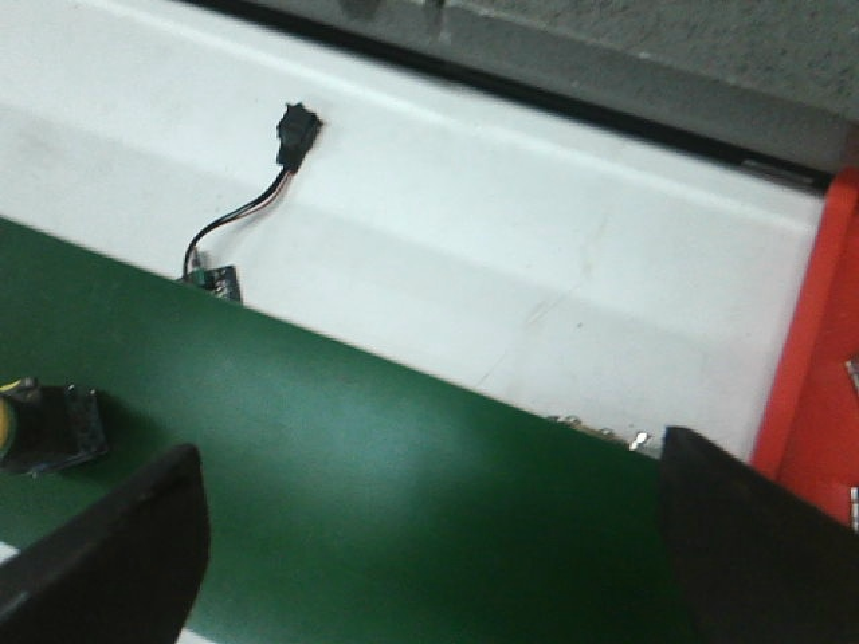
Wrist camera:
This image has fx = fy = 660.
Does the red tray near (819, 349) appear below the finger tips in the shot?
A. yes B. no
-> B
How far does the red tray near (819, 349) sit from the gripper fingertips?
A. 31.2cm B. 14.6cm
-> A
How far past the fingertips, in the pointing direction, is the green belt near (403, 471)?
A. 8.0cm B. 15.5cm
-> B
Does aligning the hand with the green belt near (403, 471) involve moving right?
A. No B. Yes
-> A
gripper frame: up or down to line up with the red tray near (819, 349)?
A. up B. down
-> B
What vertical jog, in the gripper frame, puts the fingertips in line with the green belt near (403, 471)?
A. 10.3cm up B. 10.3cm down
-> B
